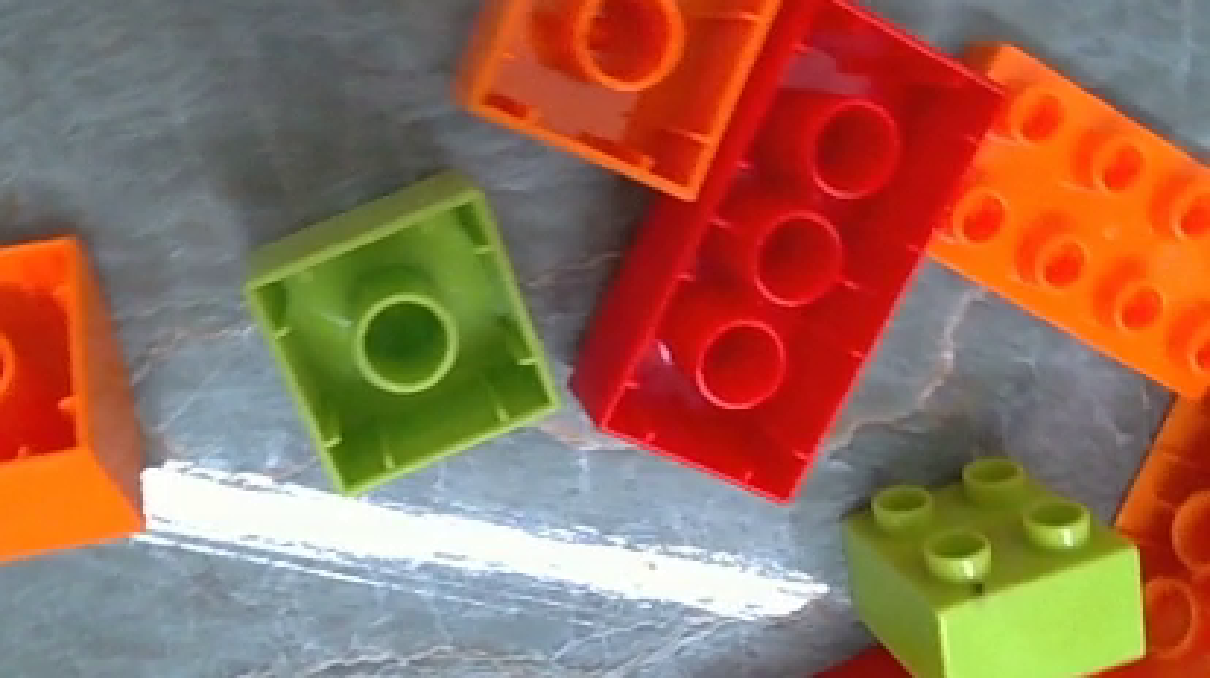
[request] Seen from the camera, which direction should I sweep my arm to get from the green square brick near (404, 331) over to the long red brick near (778, 246): right or left?
[reply] right
[request] If the long red brick near (778, 246) were nudged slightly to the right from the camera's view, would the long red brick near (778, 246) and the green square brick near (404, 331) end up further apart or closer together?
[reply] further apart
